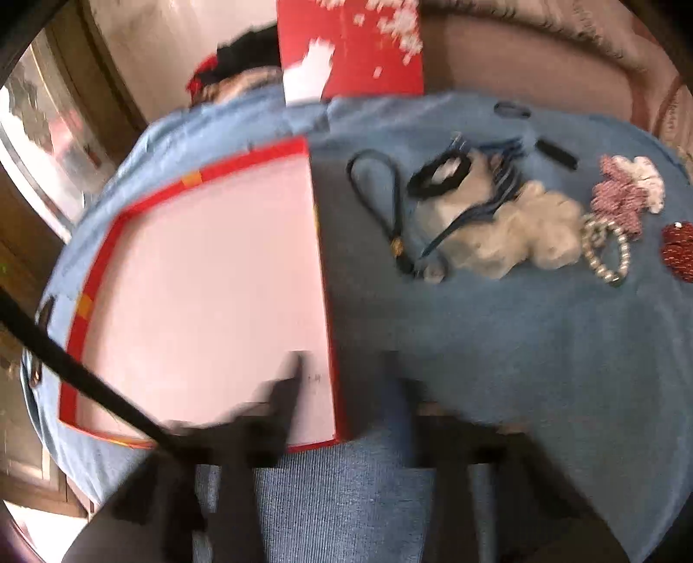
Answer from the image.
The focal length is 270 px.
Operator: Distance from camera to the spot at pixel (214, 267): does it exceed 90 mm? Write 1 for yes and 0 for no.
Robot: 1
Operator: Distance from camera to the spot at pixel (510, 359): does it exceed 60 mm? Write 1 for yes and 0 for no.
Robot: 1
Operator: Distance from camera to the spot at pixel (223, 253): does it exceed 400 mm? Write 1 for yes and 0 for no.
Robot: 0
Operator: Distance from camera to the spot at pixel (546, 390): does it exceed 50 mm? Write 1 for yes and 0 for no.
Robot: 1
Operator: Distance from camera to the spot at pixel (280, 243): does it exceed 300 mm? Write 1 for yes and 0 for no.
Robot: 0
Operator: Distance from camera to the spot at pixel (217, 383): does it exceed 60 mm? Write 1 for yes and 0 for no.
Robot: 1
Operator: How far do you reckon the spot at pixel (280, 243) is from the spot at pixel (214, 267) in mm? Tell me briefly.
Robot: Just about 56 mm.
